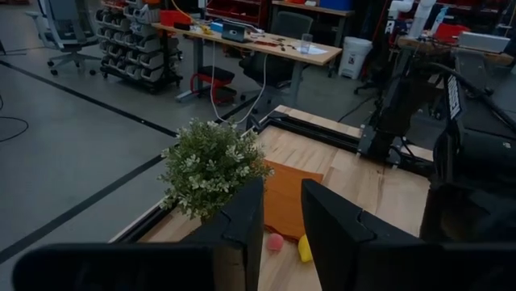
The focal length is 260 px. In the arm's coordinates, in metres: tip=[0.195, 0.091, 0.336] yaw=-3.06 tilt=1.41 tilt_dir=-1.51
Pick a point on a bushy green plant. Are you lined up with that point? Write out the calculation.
Bushy green plant: pixel (211, 165)
Going straight down, the gripper lands: below the picture
Error right in the picture ≈ -0.066 m
Error up in the picture ≈ 0.253 m
Picture right, in the arm's axes = (cos(yaw), sin(yaw)) = (cos(-3.06), sin(-3.06)) = (-0.997, -0.082)
Picture up, in the arm's axes = (-sin(yaw), cos(yaw)) = (0.082, -0.997)
Move = error right · picture right + error up · picture up = -0.066 · (-0.997, -0.082) + 0.253 · (0.082, -0.997) = (0.087, -0.247) m
Target = tip + move = (0.195, 0.091) + (0.087, -0.247) = (0.282, -0.156) m
Length of the move = √(0.087² + (-0.247)²) = 0.262 m
Lined up (within 0.02 m)? 0.262 ≥ 0.02, so no
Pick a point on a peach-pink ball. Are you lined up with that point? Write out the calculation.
Peach-pink ball: pixel (275, 242)
Going straight down, the gripper lands: below the picture
Error right in the picture ≈ 0.058 m
Error up in the picture ≈ 0.255 m
Picture right, in the arm's axes = (cos(yaw), sin(yaw)) = (cos(-3.06), sin(-3.06)) = (-0.997, -0.082)
Picture up, in the arm's axes = (-sin(yaw), cos(yaw)) = (0.082, -0.997)
Move = error right · picture right + error up · picture up = 0.058 · (-0.997, -0.082) + 0.255 · (0.082, -0.997) = (-0.037, -0.259) m
Target = tip + move = (0.195, 0.091) + (-0.037, -0.259) = (0.158, -0.168) m
Length of the move = √((-0.037)² + (-0.259)²) = 0.262 m
Lined up (within 0.02 m)? 0.262 ≥ 0.02, so no
